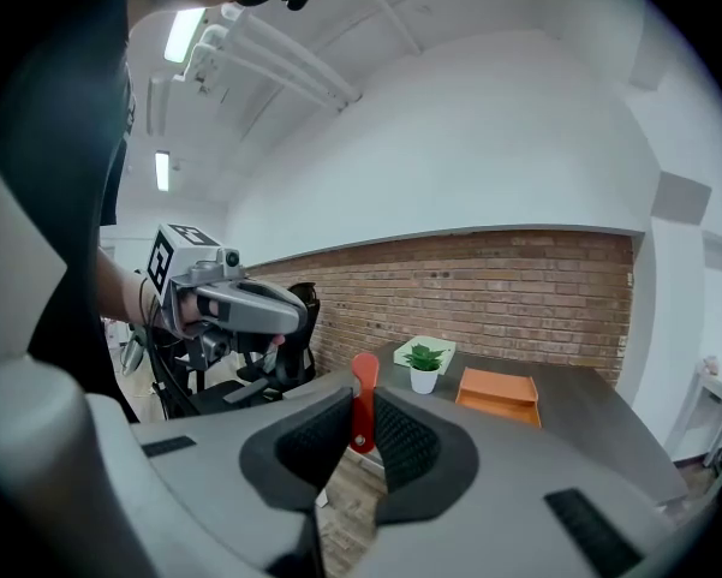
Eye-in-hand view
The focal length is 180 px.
Is there an orange box in view?
Yes
Which sits closer to the camera, the point at (x=421, y=200) or the point at (x=285, y=212), in this frame? Tell me briefly.
The point at (x=421, y=200), I think.
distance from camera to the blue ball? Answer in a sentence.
I can't tell, because I don't see any blue ball.
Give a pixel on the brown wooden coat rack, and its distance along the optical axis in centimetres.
I'd need a view that shows the brown wooden coat rack, and this one doesn't.
